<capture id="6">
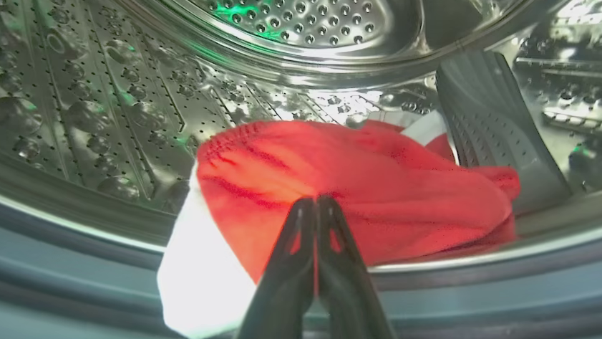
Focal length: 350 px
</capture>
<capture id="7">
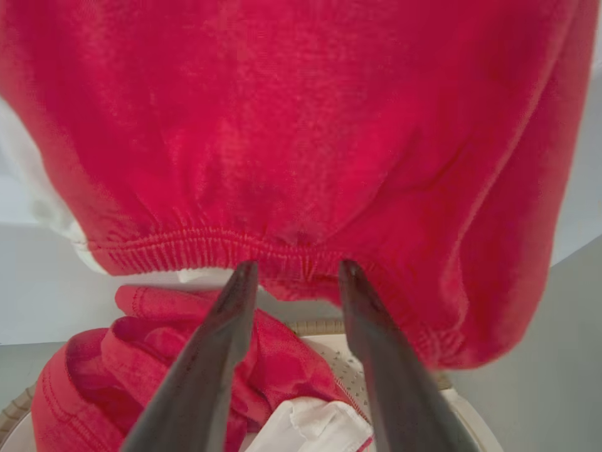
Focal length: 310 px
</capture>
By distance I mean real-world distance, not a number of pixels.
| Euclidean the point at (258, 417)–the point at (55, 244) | 16 centimetres |
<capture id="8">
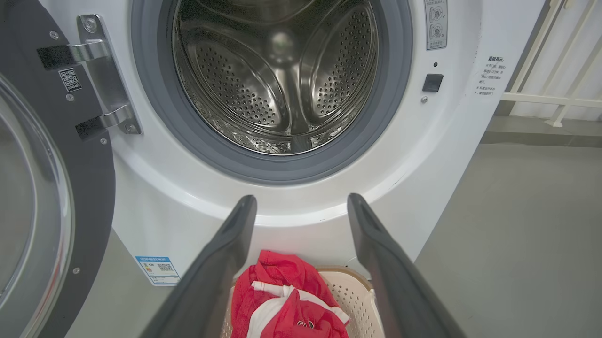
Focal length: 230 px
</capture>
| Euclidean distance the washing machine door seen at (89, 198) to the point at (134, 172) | 8 centimetres |
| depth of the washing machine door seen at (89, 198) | 24 centimetres |
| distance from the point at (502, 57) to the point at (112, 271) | 85 centimetres |
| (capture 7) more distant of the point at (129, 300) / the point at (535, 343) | the point at (535, 343) |
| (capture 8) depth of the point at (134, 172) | 32 centimetres |
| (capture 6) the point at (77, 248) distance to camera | 14 centimetres |
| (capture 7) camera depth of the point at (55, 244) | 15 centimetres |
